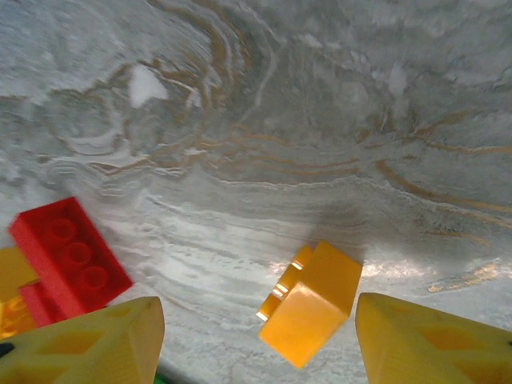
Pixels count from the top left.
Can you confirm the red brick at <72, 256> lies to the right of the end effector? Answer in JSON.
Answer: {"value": false}
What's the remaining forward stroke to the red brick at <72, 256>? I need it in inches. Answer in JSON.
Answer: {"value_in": 2.6}
